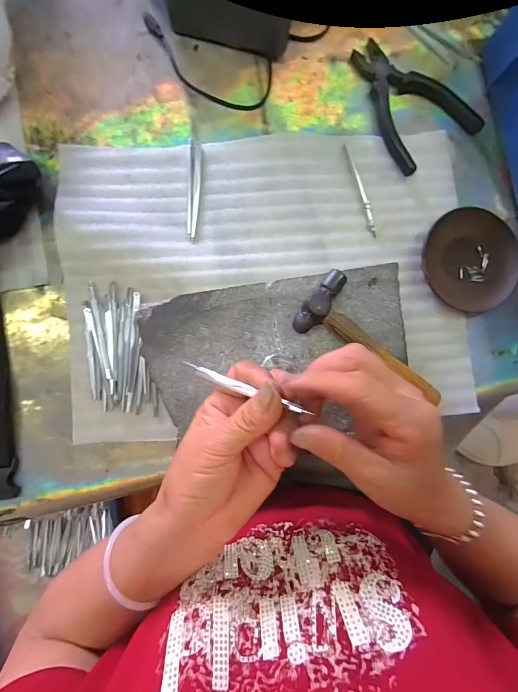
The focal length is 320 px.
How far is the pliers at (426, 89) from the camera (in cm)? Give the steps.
Opposite edges: (349, 57), (416, 164)
Actual size across the view ~ 14.2 cm
Size in pixels = sqrt((416 - 349)**2 + (164 - 57)**2) = 126 px
Depth = focal length * actual size / size in pixels = 320 * 14.2 / 126 = 36.1 cm
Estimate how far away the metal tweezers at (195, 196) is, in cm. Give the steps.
Opposite edges: (196, 140), (193, 241)
Actual size across the view ~ 10.9 cm
Size in pixels = sqrt((196 - 193)**2 + (241 - 140)**2) = 101 px
Depth = focal length * actual size / size in pixels = 320 * 10.9 / 101 = 34.5 cm
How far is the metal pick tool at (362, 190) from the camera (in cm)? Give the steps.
Opposite edges: (346, 144), (375, 237)
Actual size across the view ~ 10.9 cm
Size in pixels = sqrt((375 - 346)**2 + (237 - 144)**2) = 97 px
Depth = focal length * actual size / size in pixels = 320 * 10.9 / 97 = 36.0 cm
